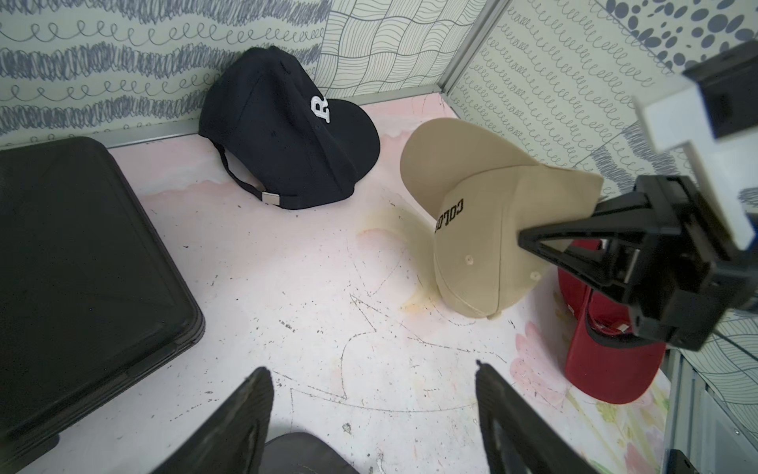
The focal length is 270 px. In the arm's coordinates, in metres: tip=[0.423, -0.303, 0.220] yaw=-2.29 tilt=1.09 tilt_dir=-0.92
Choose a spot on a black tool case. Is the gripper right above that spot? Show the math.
Black tool case: at (82, 254)
Going straight down, the gripper lands at: (295, 404)
Offset right in the picture ≈ -0.172 m
Offset up in the picture ≈ 0.079 m
Picture right, in the arm's axes = (cos(yaw), sin(yaw)) = (cos(-2.29), sin(-2.29)) = (-0.659, -0.752)
Picture up, in the arm's axes = (-sin(yaw), cos(yaw)) = (0.752, -0.659)
Move = offset right × picture right + offset up × picture up = -0.172 × (-0.659, -0.752) + 0.079 × (0.752, -0.659) = (0.173, 0.077) m
New position = tip + move = (0.423, -0.303) + (0.173, 0.077) = (0.596, -0.226) m
Distance to move = √(0.173² + 0.077²) = 0.189 m
Lined up (within 0.02 m)? 0.189 ≥ 0.02, so no
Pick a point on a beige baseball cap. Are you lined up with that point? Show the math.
Beige baseball cap: at (484, 229)
Going straight down, the gripper lands at: (295, 404)
Offset right in the picture ≈ 0.132 m
Offset up in the picture ≈ 0.128 m
Picture right, in the arm's axes = (cos(yaw), sin(yaw)) = (cos(-2.29), sin(-2.29)) = (-0.659, -0.752)
Picture up, in the arm's axes = (-sin(yaw), cos(yaw)) = (0.752, -0.659)
Move = offset right × picture right + offset up × picture up = 0.132 × (-0.659, -0.752) + 0.128 × (0.752, -0.659) = (0.009, -0.184) m
New position = tip + move = (0.423, -0.303) + (0.009, -0.184) = (0.432, -0.487) m
Distance to move = √(0.009² + (-0.184)²) = 0.184 m
Lined up (within 0.02 m)? 0.184 ≥ 0.02, so no
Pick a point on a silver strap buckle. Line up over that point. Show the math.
Silver strap buckle: at (269, 198)
Going straight down, the gripper lands at: (295, 404)
Offset right in the picture ≈ -0.066 m
Offset up in the picture ≈ 0.195 m
Picture right, in the arm's axes = (cos(yaw), sin(yaw)) = (cos(-2.29), sin(-2.29)) = (-0.659, -0.752)
Picture up, in the arm's axes = (-sin(yaw), cos(yaw)) = (0.752, -0.659)
Move = offset right × picture right + offset up × picture up = -0.066 × (-0.659, -0.752) + 0.195 × (0.752, -0.659) = (0.190, -0.079) m
New position = tip + move = (0.423, -0.303) + (0.190, -0.079) = (0.613, -0.382) m
Distance to move = √(0.190² + (-0.079)²) = 0.206 m
Lined up to begin with (within 0.02 m)? 0.206 ≥ 0.02, so no
